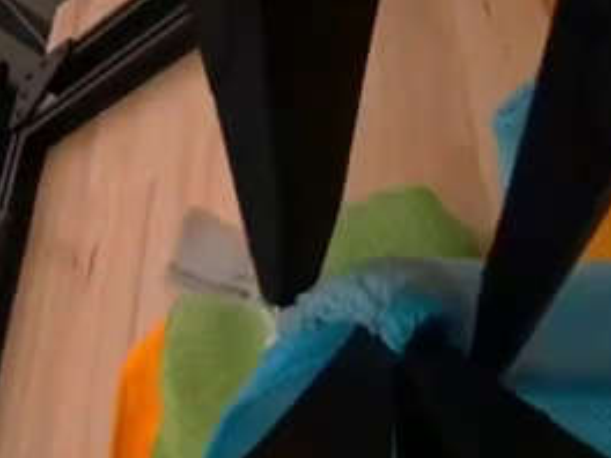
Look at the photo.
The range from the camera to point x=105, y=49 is 564 millimeters.
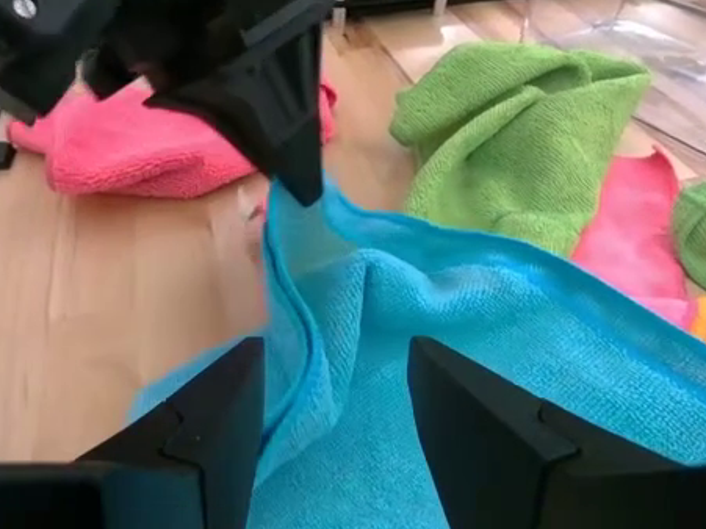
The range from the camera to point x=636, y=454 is 64 millimeters.
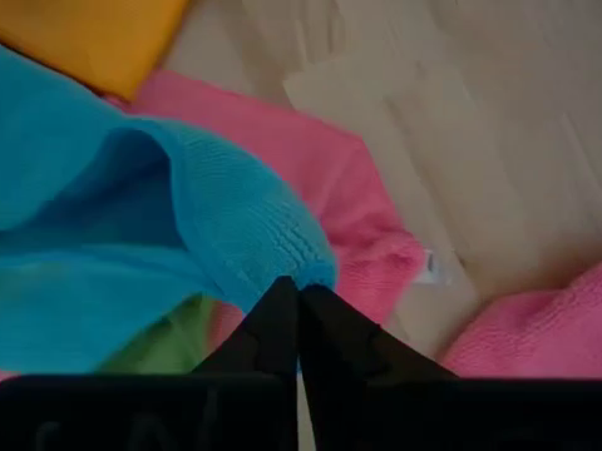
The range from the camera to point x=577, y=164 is 251 millimeters.
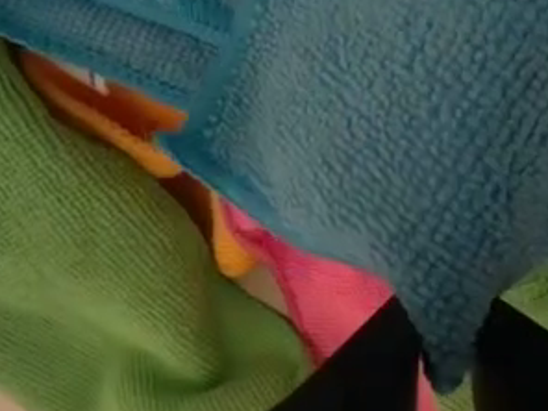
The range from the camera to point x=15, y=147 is 166 millimeters.
